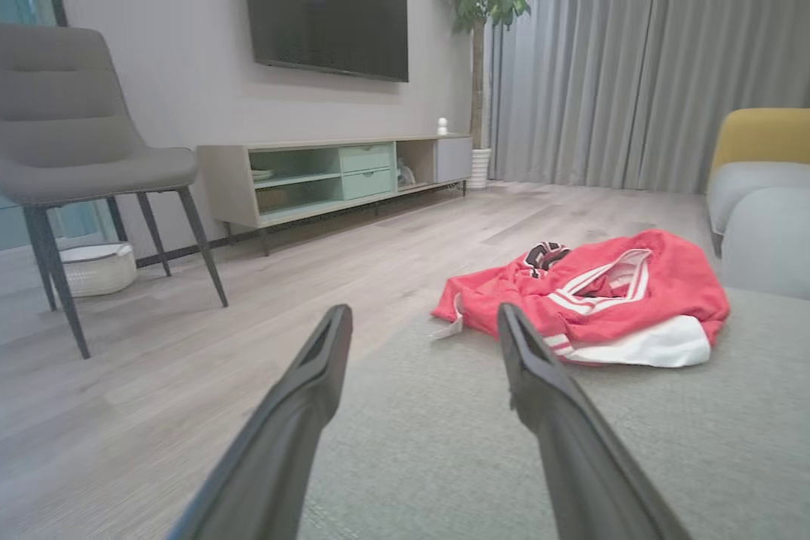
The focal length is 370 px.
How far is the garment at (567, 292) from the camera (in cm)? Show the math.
Actual span ≈ 27.2 cm
Endpoints: (445, 286), (728, 302)
Span in the image = √((728 − 445)² + (302 − 286)²) = 283 px
Depth = focal length × actual span ÷ span in the image = 370 × 27.2 ÷ 283 = 35.6 cm
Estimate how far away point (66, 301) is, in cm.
93.3
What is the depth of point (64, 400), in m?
0.84
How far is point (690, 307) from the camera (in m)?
0.30
